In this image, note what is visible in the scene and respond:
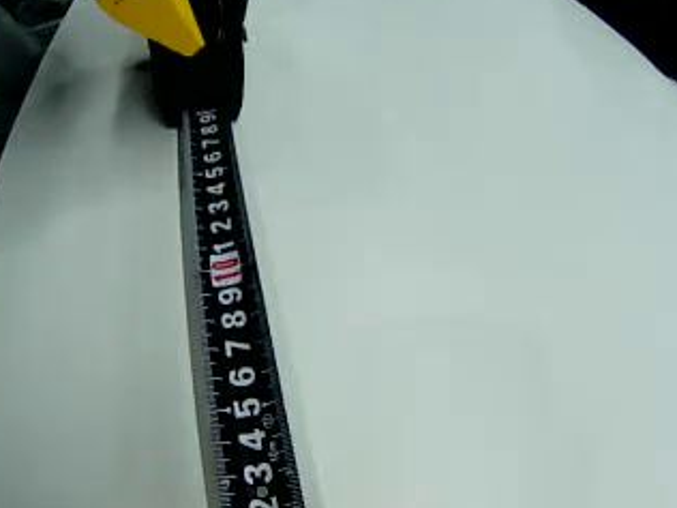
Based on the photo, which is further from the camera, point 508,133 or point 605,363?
point 508,133

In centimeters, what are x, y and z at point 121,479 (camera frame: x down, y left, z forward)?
(7.0, 6.7, 11.8)

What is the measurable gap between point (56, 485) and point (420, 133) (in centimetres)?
22.3

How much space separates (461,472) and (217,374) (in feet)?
0.28

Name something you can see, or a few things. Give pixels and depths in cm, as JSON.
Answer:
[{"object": "blade", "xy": [230, 292], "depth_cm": 14.9}]

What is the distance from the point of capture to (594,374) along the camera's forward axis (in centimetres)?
16.3

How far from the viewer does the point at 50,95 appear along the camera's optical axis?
0.747 ft

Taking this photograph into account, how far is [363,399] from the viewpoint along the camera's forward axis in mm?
145

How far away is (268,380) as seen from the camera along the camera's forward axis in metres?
0.13

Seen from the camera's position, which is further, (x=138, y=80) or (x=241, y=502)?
(x=138, y=80)

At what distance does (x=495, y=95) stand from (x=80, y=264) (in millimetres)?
250

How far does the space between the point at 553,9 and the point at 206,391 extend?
50.3 cm

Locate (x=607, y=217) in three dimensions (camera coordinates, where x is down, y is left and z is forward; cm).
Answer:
(-2.5, -14.7, 21.8)

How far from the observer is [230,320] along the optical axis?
14.3 centimetres

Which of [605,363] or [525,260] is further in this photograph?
[525,260]

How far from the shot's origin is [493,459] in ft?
0.45

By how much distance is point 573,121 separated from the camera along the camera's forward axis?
266 millimetres

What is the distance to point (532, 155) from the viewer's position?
23.5 cm
